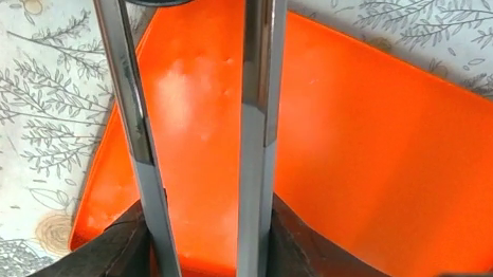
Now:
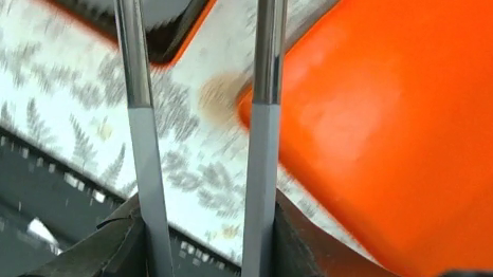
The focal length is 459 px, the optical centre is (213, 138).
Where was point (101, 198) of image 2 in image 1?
out of view
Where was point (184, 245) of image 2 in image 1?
out of view
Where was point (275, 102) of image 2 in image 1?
moved
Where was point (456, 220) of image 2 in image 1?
[364, 247]
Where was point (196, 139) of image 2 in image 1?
hidden
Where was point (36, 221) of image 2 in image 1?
out of view
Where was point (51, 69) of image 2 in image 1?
out of view
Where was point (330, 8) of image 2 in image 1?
[111, 127]
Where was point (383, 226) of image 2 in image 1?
hidden
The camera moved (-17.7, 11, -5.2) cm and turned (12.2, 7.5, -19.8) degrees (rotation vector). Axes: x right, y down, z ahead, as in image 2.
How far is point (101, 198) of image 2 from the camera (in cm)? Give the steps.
Same point in image 1: out of view, so can't triangulate
Depth ≈ 35.5 cm
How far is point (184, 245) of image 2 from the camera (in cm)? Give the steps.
Same point in image 1: out of view, so can't triangulate
Depth ≈ 37.5 cm
